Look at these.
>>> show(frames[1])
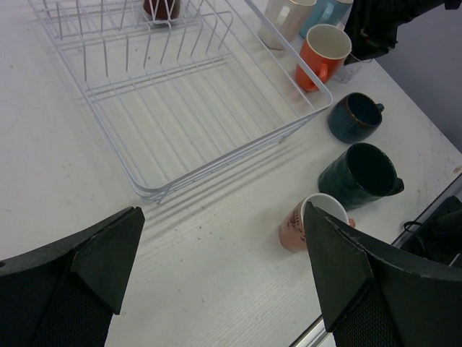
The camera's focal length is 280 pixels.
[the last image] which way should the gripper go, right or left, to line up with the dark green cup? Right.
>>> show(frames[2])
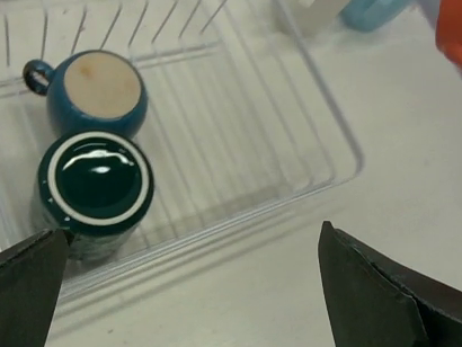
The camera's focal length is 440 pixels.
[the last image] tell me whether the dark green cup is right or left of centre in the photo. Left.
